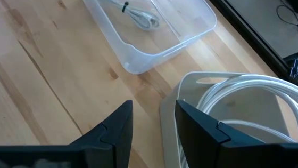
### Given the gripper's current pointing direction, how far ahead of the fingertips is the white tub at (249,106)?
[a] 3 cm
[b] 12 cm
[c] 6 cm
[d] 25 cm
[b] 12 cm

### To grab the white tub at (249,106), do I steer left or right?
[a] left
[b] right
[b] right

